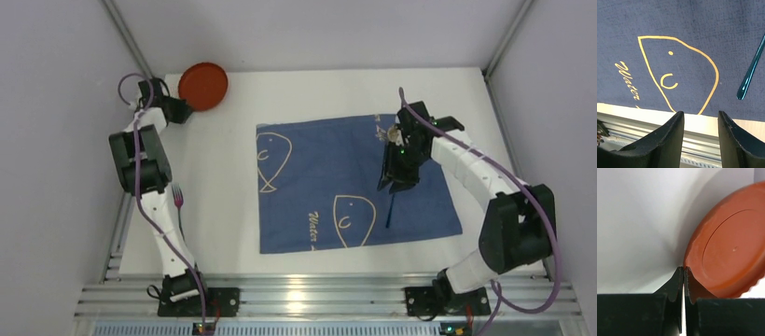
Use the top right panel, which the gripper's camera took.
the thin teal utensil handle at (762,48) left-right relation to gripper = right
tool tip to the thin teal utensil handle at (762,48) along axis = 7 cm
